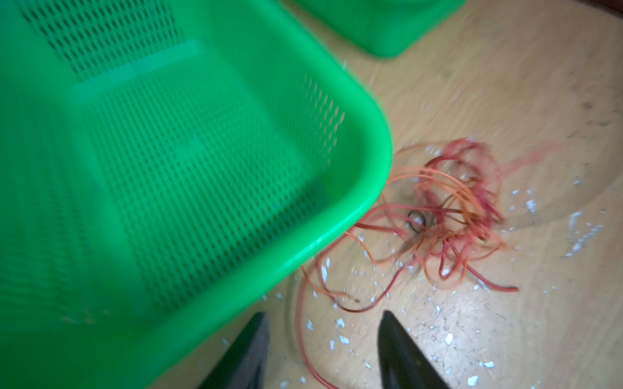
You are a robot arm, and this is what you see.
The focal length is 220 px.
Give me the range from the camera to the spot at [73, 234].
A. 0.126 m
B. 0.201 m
B

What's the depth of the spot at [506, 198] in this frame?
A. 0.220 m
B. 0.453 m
A

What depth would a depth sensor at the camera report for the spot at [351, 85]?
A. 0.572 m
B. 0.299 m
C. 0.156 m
C

